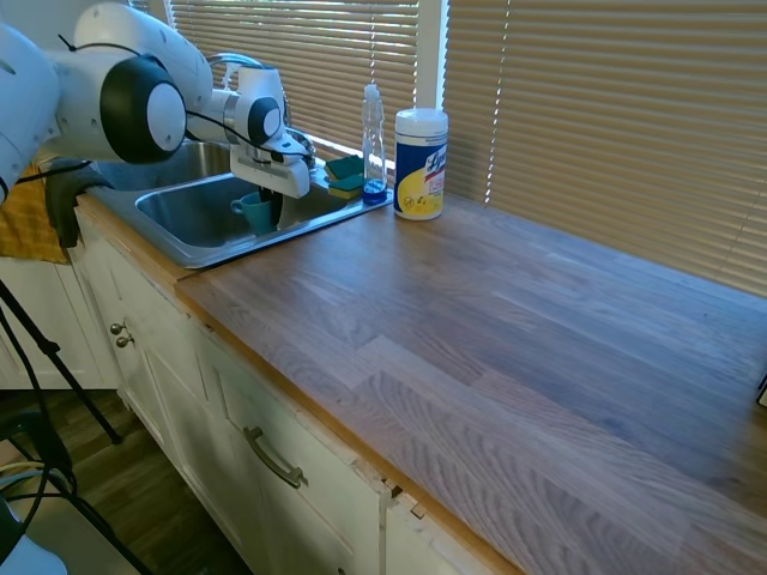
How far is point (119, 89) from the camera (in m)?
0.451
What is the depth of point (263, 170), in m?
1.020
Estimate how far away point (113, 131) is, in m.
0.459
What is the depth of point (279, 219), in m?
1.111
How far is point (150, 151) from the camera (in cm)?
48.1
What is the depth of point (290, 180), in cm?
99.0
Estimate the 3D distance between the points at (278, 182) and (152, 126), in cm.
54.6
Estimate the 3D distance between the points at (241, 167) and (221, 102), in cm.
22.5
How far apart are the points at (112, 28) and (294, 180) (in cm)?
48.1
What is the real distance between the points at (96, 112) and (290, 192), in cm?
56.1
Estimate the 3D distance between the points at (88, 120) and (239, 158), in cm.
59.8
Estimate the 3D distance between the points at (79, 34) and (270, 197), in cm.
55.0
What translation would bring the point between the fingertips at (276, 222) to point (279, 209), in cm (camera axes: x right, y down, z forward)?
1.4, -2.7, -2.7
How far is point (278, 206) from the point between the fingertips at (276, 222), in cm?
4.9
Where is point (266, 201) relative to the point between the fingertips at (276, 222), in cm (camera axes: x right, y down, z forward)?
-1.3, -4.1, -3.7
